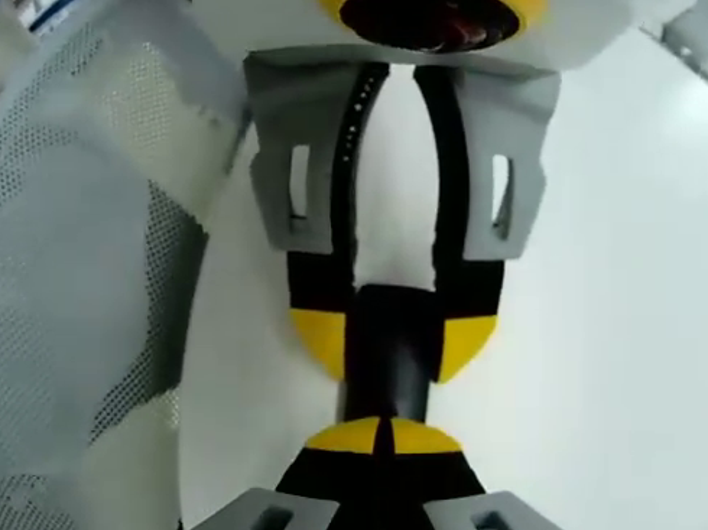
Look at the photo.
nearer item, the spot at pixel [283, 100] vs the spot at pixel [484, 373]	the spot at pixel [283, 100]
estimated depth of the spot at pixel [597, 188]	16 cm
the spot at pixel [283, 100]–the spot at pixel [597, 188] distance	21 cm
depth to the spot at pixel [328, 373]	14 cm
the spot at pixel [269, 374] distance from lens	14 cm
the spot at pixel [305, 413] distance to camera	14 cm
distance between the spot at pixel [587, 418] and the spot at pixel [269, 374]	18 cm
